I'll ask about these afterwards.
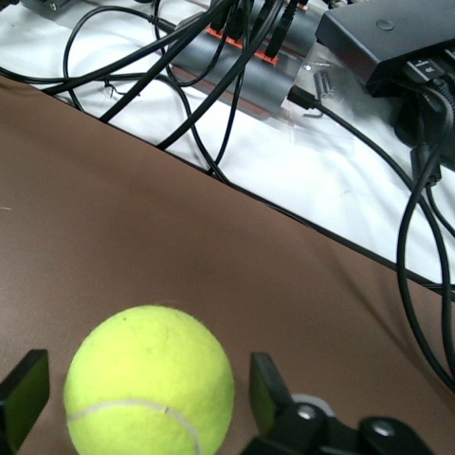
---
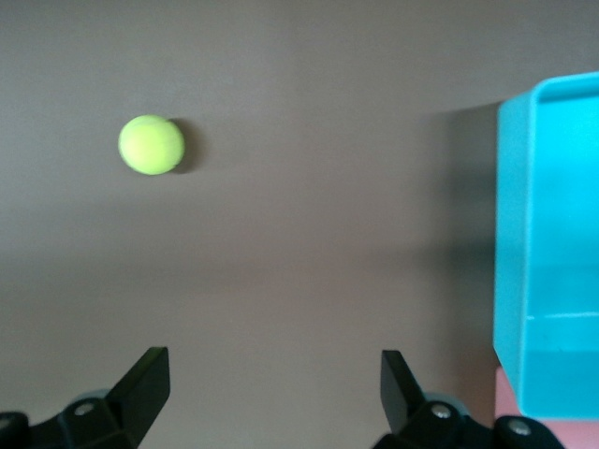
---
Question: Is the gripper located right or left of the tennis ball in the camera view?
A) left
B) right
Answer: B)

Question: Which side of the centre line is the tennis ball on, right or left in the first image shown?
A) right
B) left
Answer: B)

